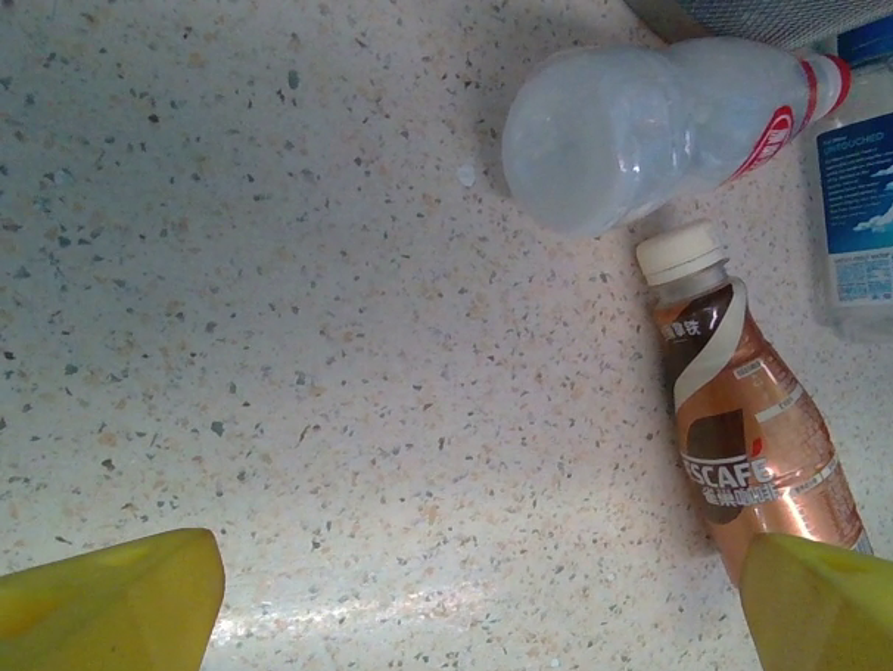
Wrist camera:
Cutting the print down the middle and keeping only the right piece, would you still have most of the copper-brown bottle located at (761,463)?
Yes.
If I draw an arrow from the gripper to the copper-brown bottle located at (761,463), does it point right or left?
Right.
